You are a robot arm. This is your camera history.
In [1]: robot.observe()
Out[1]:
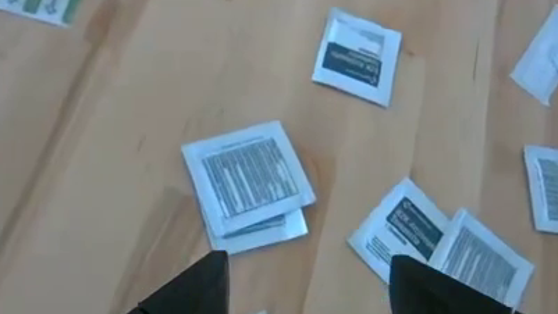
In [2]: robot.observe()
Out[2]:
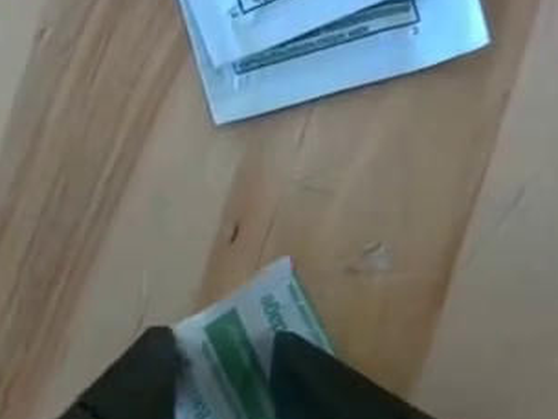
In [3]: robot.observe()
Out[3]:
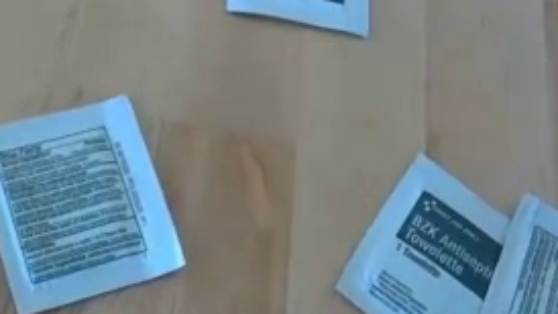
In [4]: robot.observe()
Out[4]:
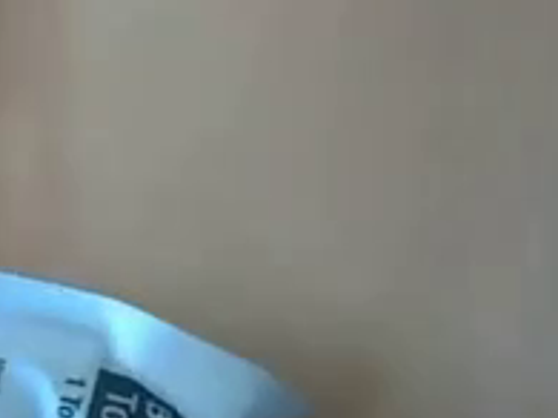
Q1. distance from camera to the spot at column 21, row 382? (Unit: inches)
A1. 4.2

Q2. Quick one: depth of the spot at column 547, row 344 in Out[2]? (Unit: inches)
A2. 4.5

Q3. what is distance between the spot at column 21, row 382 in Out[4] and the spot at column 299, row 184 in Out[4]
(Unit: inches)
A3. 1.6

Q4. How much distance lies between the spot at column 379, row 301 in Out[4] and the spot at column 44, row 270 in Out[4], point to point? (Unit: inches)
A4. 1.6

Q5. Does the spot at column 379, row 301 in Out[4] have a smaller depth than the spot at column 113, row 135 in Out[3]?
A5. yes

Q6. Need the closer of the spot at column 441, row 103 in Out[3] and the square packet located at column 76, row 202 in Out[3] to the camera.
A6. square packet located at column 76, row 202 in Out[3]

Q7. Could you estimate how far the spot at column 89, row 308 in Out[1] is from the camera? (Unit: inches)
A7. 7.6

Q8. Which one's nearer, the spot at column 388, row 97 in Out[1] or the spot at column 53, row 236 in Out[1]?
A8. spot at column 53, row 236 in Out[1]

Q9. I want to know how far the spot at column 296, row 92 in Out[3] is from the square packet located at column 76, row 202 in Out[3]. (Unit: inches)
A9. 3.2

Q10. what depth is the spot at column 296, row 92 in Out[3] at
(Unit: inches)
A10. 8.8

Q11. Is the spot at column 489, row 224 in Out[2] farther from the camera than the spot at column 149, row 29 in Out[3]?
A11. no

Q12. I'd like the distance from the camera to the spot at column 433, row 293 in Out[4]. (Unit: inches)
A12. 4.5

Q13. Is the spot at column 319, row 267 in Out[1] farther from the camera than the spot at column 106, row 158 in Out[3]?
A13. yes

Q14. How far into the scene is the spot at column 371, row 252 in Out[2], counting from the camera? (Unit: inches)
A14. 4.4

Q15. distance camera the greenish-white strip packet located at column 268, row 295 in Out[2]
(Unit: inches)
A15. 4.3

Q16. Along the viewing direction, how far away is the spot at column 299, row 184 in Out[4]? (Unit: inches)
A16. 4.6

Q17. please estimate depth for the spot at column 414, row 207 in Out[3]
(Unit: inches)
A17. 8.5

